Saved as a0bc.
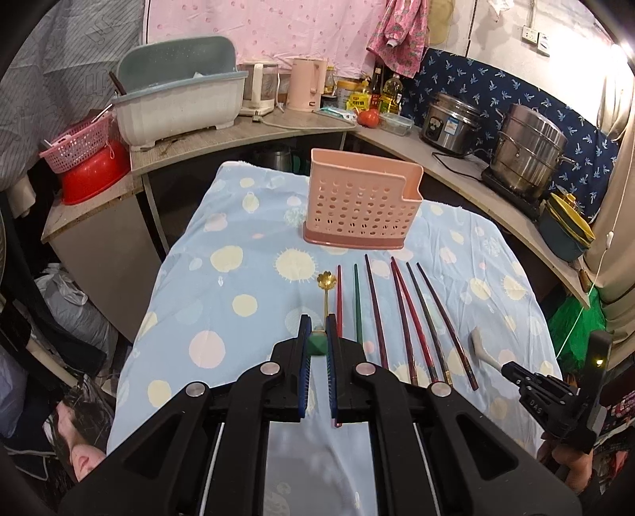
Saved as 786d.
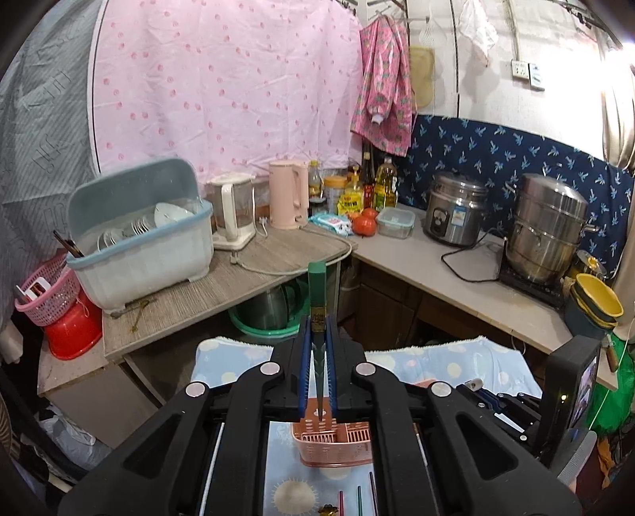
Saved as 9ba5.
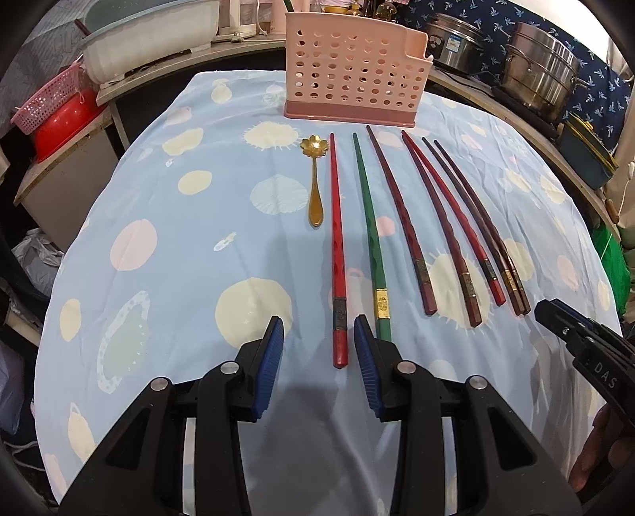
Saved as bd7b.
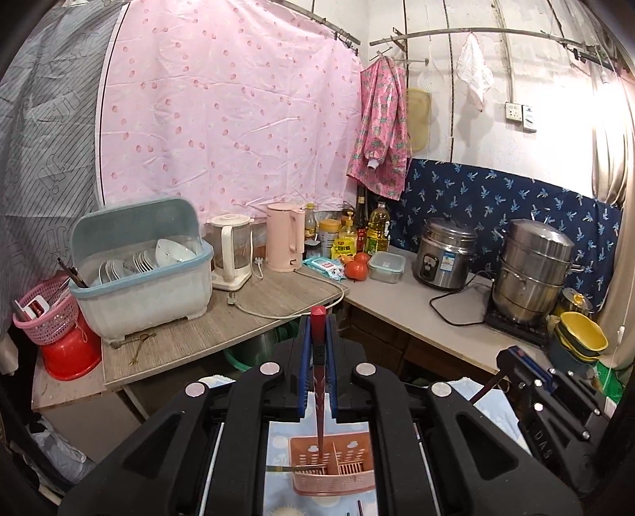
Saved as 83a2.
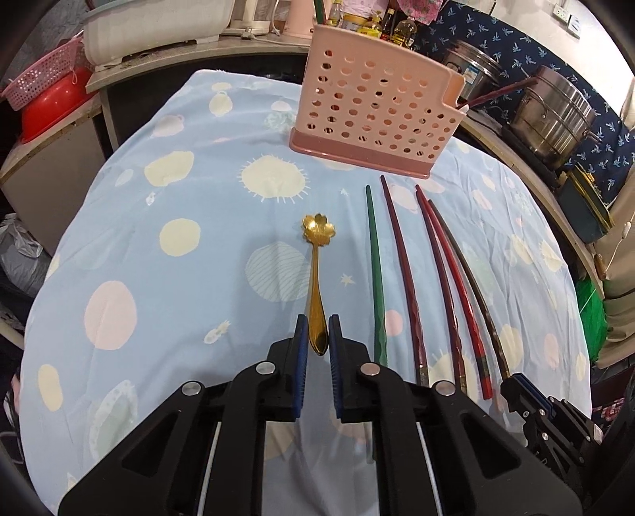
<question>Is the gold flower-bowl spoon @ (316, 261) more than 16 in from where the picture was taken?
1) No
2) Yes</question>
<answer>1</answer>
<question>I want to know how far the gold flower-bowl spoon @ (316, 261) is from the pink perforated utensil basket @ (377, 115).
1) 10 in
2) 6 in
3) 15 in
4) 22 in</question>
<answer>2</answer>
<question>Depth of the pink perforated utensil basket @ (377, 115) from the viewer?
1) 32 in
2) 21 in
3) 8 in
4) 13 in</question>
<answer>3</answer>
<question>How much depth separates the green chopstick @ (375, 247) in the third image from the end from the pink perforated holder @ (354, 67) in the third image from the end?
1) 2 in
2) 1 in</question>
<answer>1</answer>
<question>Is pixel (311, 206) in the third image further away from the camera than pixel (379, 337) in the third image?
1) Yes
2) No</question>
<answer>1</answer>
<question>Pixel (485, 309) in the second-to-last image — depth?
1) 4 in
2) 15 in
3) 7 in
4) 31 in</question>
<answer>4</answer>
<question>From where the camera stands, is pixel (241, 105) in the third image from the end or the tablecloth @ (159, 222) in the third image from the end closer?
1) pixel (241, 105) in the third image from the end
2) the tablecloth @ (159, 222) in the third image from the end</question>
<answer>2</answer>
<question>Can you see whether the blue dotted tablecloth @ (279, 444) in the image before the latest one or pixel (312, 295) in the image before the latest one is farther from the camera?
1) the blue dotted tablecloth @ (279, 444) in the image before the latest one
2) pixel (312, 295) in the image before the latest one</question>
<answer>2</answer>
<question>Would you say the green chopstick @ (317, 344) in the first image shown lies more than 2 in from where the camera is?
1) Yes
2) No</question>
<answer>1</answer>
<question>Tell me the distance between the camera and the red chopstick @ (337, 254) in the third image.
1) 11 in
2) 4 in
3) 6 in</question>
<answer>3</answer>
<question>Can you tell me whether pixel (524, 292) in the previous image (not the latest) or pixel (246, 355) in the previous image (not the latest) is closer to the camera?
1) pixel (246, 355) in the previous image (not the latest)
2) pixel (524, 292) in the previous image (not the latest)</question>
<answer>2</answer>
